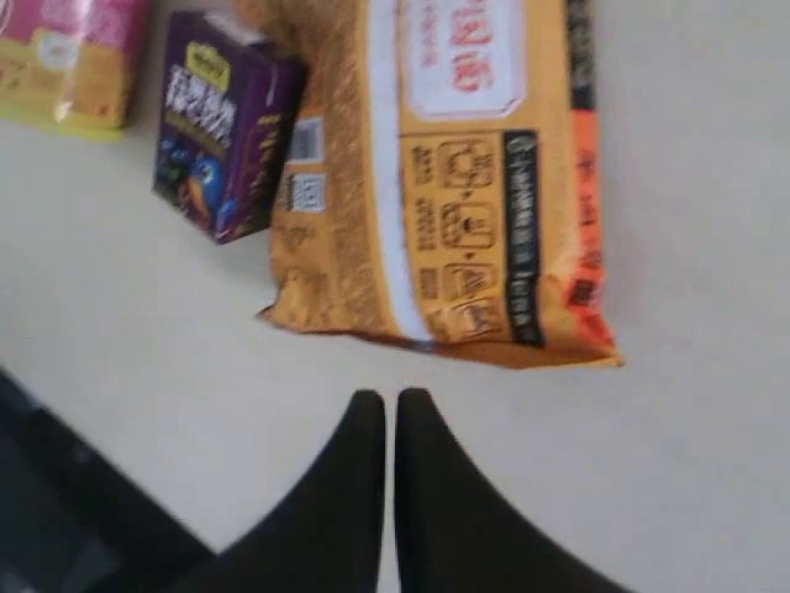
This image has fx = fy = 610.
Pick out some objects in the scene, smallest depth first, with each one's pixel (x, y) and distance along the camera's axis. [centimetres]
- orange plastic package: [440, 193]; 20.6 cm
- purple juice box: [231, 99]; 23.8 cm
- orange plastic package: [67, 66]; 27.8 cm

